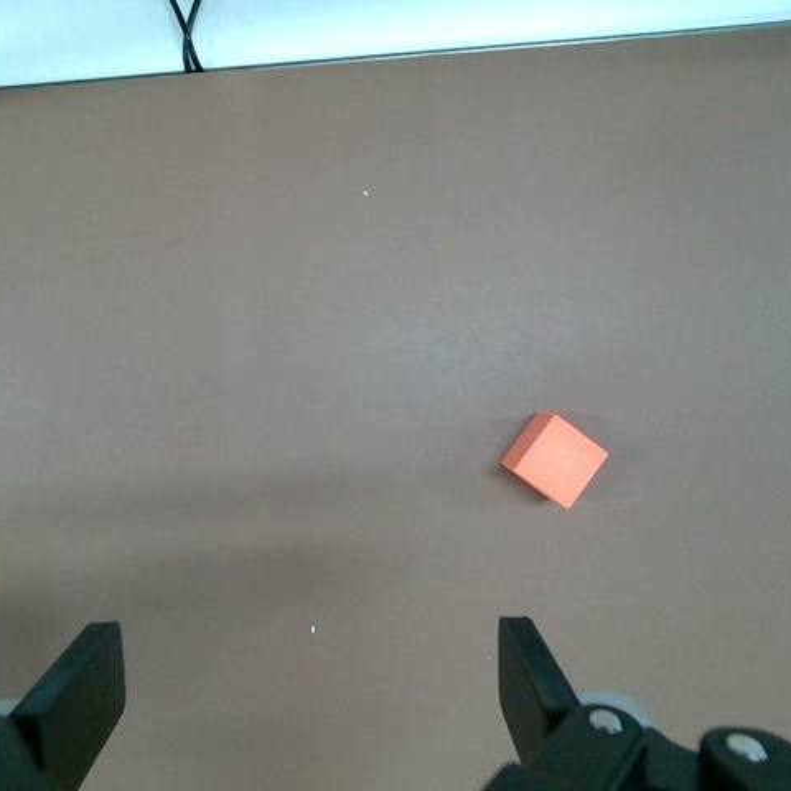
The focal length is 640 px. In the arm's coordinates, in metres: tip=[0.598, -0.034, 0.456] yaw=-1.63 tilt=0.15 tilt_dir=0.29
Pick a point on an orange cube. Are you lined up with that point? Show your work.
Orange cube: pixel (552, 457)
Going straight down, the gripper lands at: (362, 469)
Error right in the picture ≈ 0.167 m
Error up in the picture ≈ 0.014 m
Picture right, in the arm's axes = (cos(yaw), sin(yaw)) = (cos(-1.63), sin(-1.63)) = (-0.059, -0.998)
Picture up, in the arm's axes = (-sin(yaw), cos(yaw)) = (0.998, -0.059)
Move = error right × picture right + error up × picture up = 0.167 × (-0.059, -0.998) + 0.014 × (0.998, -0.059) = (0.004, -0.167) m
Target = tip + move = (0.598, -0.034) + (0.004, -0.167) = (0.602, -0.201) m
Length of the move = √(0.004² + (-0.167)²) = 0.167 m
Lined up (within 0.02 m)? 0.167 ≥ 0.02, so no
